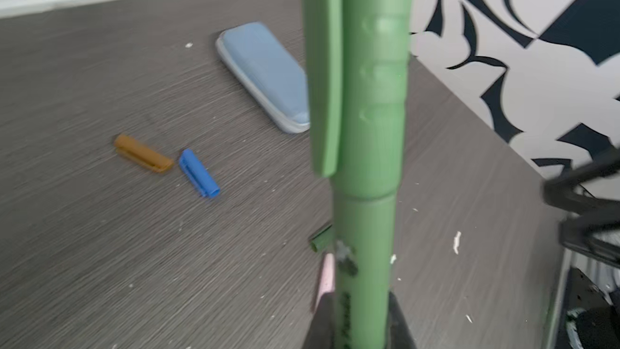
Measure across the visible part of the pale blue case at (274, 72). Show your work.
True size: about 8.1 cm
Endpoints: (249, 94), (293, 57)
Size in the image = sqrt((293 - 249)^2 + (94 - 57)^2) = 57 px
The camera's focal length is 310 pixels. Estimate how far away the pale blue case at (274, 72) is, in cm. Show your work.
Distance from the camera = focal length * true size / size in the image = 310 * 8.1 / 57 = 44.1 cm
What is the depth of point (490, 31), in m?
0.635
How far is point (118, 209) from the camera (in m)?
0.298
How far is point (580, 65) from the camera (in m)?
0.569
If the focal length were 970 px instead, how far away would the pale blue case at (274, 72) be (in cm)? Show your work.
Distance from the camera = focal length * true size / size in the image = 970 * 8.1 / 57 = 137.8 cm
